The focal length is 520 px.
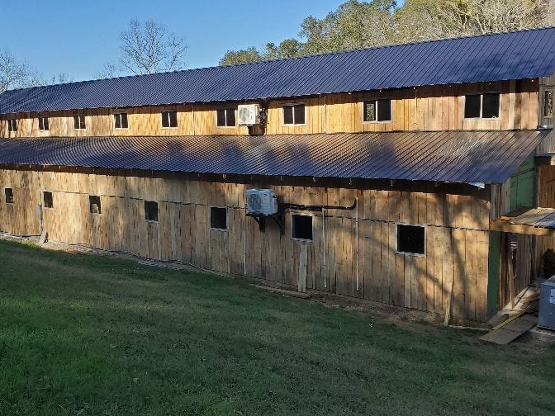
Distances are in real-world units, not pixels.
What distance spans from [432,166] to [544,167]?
5.56 metres

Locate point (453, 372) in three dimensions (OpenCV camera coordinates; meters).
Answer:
(3.38, 3.18, 10.23)

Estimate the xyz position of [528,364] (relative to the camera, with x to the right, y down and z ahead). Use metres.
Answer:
(5.44, 3.39, 11.56)

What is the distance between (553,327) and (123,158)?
16687 millimetres

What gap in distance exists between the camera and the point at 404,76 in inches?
706

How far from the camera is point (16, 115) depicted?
3026cm

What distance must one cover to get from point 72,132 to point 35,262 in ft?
42.5

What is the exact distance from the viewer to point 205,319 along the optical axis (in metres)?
11.6

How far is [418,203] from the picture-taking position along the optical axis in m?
14.6

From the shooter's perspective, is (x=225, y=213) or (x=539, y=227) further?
(x=225, y=213)

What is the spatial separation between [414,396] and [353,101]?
12289 millimetres

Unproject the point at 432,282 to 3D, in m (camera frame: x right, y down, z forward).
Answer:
(4.28, 2.07, 14.67)

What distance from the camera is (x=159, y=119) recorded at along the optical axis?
24524 mm

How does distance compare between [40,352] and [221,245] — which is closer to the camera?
[40,352]

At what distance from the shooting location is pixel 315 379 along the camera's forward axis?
8635 millimetres

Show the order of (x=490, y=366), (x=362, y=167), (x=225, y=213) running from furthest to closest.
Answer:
(x=225, y=213) > (x=362, y=167) > (x=490, y=366)

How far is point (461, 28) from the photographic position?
44.1 meters

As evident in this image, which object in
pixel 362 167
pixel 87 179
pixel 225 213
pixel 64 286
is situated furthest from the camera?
pixel 87 179

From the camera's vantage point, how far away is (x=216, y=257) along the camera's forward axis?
19080mm

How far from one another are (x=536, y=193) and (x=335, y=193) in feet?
20.8

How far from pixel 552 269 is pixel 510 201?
4.72 meters

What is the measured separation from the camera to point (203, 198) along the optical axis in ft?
63.1

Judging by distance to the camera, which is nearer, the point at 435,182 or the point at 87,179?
the point at 435,182
